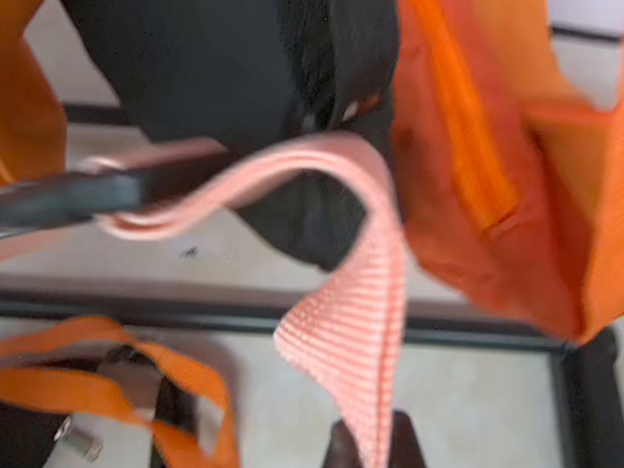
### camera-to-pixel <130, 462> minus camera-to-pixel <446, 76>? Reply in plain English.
The depth of pixel <130, 462> minus the depth of pixel <446, 76> comes out to 19.6 cm.

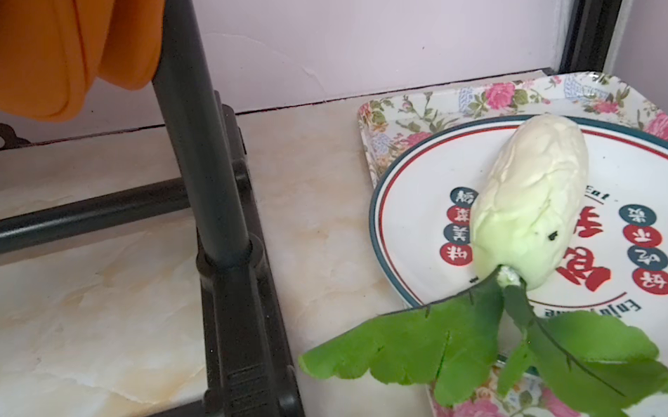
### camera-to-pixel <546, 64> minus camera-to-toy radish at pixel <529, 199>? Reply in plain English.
The depth of pixel <546, 64> minus the depth of the toy radish at pixel <529, 199> comes out to 27.8 cm.

